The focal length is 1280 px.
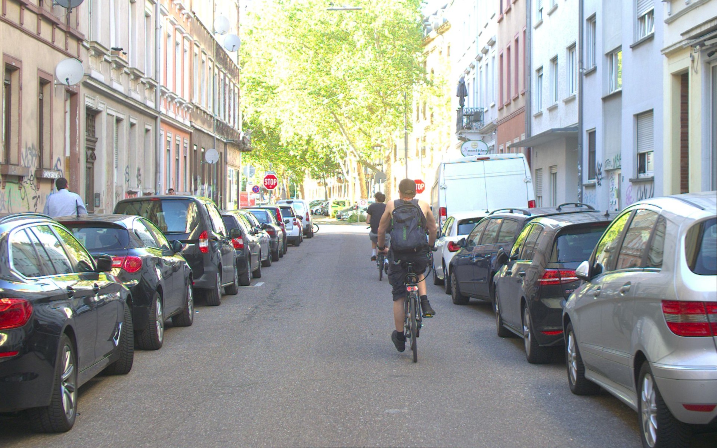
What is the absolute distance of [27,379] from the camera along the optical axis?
7.73 m

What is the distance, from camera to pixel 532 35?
42.4 meters

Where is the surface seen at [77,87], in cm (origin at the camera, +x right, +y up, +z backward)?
(-608, 287, -2795)

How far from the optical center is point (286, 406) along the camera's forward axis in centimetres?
967

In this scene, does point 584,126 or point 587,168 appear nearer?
point 584,126

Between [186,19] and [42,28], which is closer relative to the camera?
[42,28]

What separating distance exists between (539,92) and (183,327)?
25731mm

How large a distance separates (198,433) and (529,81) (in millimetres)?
36579

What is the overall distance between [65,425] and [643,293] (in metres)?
3.81

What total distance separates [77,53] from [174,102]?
14314mm

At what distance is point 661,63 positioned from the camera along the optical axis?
79.4 feet

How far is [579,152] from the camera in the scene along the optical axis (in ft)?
110

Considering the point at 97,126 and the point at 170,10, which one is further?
the point at 170,10

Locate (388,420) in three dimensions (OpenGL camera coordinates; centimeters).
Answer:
(23, -142, -907)

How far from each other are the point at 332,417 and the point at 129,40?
26621 mm

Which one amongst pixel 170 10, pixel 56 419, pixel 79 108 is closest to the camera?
pixel 56 419

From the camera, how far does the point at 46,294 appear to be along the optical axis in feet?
26.7

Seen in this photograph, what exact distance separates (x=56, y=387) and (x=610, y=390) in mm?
4040

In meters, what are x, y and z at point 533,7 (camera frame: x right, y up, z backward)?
(5.85, 6.97, -42.26)

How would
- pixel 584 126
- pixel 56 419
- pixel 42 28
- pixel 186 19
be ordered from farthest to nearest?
pixel 186 19 > pixel 584 126 > pixel 42 28 > pixel 56 419

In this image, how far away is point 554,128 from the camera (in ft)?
124

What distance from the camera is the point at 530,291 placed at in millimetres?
12102

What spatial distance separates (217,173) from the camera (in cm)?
5519
